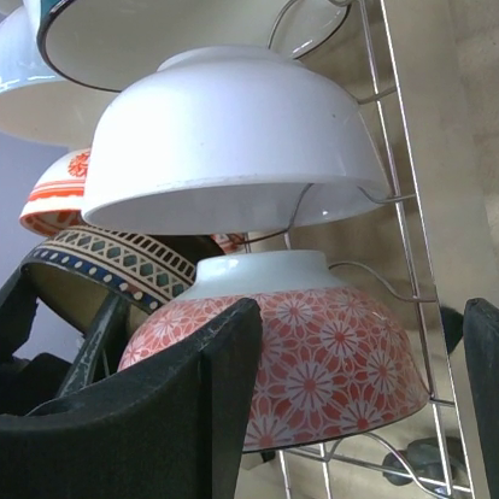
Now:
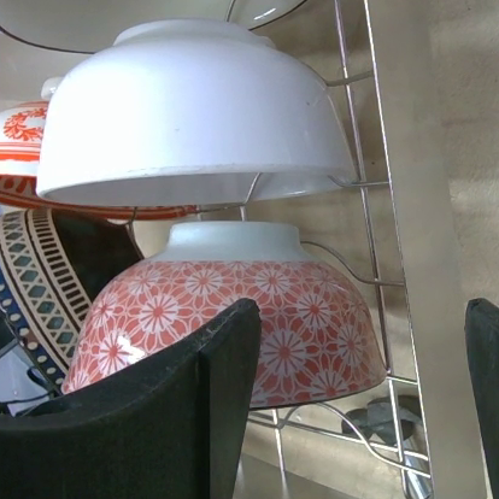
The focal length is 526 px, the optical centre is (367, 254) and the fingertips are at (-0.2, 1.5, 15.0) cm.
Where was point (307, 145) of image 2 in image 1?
[334, 156]
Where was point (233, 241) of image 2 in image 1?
[257, 272]
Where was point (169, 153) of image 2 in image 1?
[194, 166]
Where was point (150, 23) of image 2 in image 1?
[186, 52]
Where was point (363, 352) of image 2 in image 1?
[397, 378]
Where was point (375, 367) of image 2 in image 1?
[413, 392]
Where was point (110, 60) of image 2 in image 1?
[147, 86]
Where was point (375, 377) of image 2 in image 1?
[413, 404]
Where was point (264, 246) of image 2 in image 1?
[289, 275]
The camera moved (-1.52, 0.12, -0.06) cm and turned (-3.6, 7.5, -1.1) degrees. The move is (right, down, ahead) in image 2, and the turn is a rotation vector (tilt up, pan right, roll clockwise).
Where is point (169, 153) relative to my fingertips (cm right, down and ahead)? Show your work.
Same point in image 1: (194, 166)
Lens distortion: small
Corrected for the turn = (194, 166) rotated by (3.6, -7.5, 1.1) degrees = (113, 122)
Disparity in x = 113 - 169 = -56 px
Pixels from centre = 113 - 367 = -254 px
Depth = (focal length * move right - pixels from centre * move ahead) / disparity = (526 * (-1.52) - (-254) * (-0.06)) / (-56) = (-799.52 - 15.24) / (-56) = -814.76 / (-56) = 14.5 cm
Right of the camera = (x - centre x) * depth / focal length = (169 - 367) * 14.5 / 526 = -5.5 cm
Down from the camera = (y - centre y) * depth / focal length = (153 - 254) * 14.5 / 526 = -2.8 cm
From the fingertips = (right, down, depth) - fingertips = (-5.5, -2.8, 14.5) - (-0.2, 1.5, 15.0) = (-5.3, -4.3, -0.5) cm
Between the fingers? no
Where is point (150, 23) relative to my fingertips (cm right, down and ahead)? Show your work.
Same point in image 1: (186, 52)
Lens distortion: small
Corrected for the turn = (186, 52) rotated by (3.6, -7.5, 1.1) degrees = (103, -4)
Disparity in x = 103 - 150 = -47 px
Pixels from centre = 103 - 367 = -264 px
Depth = (focal length * move right - pixels from centre * move ahead) / disparity = (526 * (-1.52) - (-264) * (-0.06)) / (-47) = (-799.52 - 15.84) / (-47) = -815.36 / (-47) = 17.3 cm
Right of the camera = (x - centre x) * depth / focal length = (150 - 367) * 17.3 / 526 = -7.1 cm
Down from the camera = (y - centre y) * depth / focal length = (23 - 254) * 17.3 / 526 = -7.6 cm
From the fingertips = (right, down, depth) - fingertips = (-7.1, -7.6, 17.3) - (-0.2, 1.5, 15.0) = (-6.9, -9.1, 2.3) cm
Between the fingers? no
